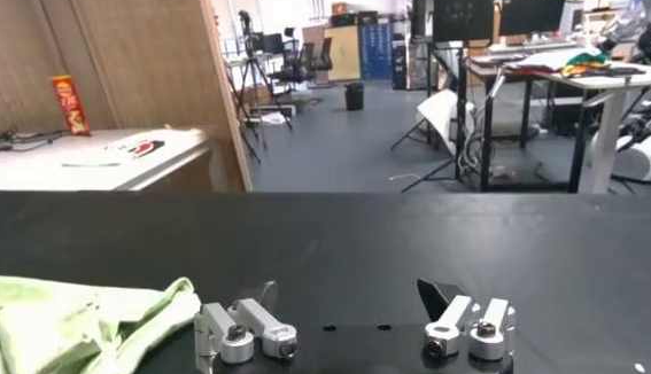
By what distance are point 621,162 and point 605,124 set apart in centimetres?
121.5

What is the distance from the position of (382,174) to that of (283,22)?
463.8 centimetres

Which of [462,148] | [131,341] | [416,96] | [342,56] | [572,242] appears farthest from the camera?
[342,56]

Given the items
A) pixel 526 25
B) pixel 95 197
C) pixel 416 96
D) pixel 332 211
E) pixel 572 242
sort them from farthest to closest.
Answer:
pixel 416 96, pixel 526 25, pixel 95 197, pixel 332 211, pixel 572 242

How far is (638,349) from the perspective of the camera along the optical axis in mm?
290

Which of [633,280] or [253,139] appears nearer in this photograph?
[633,280]

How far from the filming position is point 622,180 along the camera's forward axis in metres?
2.314

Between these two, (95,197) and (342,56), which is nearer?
(95,197)

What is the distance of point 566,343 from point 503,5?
12.578 ft

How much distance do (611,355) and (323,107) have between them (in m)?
5.468

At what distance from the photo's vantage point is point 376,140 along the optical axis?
3771 mm

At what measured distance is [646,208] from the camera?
0.483 m

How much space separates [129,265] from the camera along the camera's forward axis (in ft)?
1.635

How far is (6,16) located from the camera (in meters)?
1.685

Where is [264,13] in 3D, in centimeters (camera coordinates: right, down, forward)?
(-101.2, -289.4, 640.0)

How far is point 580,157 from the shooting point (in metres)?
2.041

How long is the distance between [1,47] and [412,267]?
2.134 m

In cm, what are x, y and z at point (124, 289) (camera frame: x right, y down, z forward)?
(-22.5, 11.5, 42.0)

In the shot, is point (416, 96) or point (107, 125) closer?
point (107, 125)

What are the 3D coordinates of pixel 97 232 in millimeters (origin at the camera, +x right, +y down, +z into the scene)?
(-364, 73, 602)

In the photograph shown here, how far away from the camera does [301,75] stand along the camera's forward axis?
629.4 cm

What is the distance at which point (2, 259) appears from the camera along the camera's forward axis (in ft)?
1.802

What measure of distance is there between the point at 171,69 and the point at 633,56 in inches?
93.09
